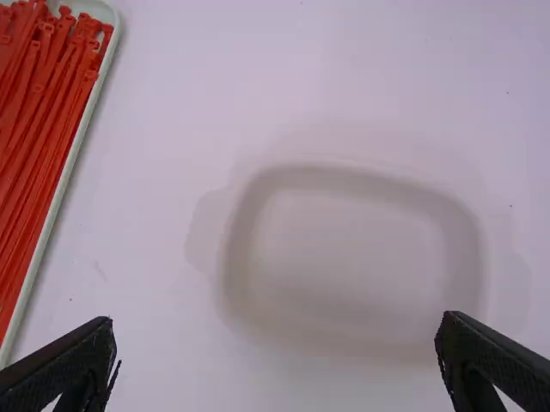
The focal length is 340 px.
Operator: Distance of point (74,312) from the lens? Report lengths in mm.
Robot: Point (74,312) sits about 272 mm away.
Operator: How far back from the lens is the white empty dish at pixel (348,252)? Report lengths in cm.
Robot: 27.2 cm, roughly.
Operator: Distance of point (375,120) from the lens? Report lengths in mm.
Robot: 300 mm.
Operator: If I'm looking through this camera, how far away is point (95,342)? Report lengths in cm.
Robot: I'd say 8.5 cm.
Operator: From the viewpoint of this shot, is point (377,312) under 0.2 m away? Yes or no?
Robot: no
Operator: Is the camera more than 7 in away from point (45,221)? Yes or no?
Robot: yes
